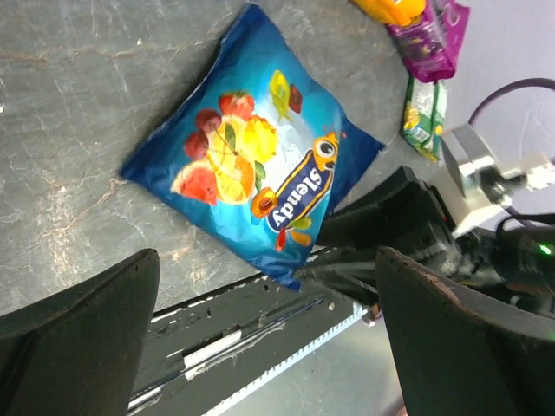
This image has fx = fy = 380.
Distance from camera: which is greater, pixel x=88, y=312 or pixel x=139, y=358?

Pixel x=139, y=358 is further.

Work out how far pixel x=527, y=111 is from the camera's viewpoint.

Around 26.7 inches.

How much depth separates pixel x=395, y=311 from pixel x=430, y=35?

By about 15.5 inches.

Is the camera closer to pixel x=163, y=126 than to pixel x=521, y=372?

No

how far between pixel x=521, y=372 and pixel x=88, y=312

I'd say 3.6 inches.

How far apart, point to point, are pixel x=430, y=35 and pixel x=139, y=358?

Estimated: 21.7 inches.

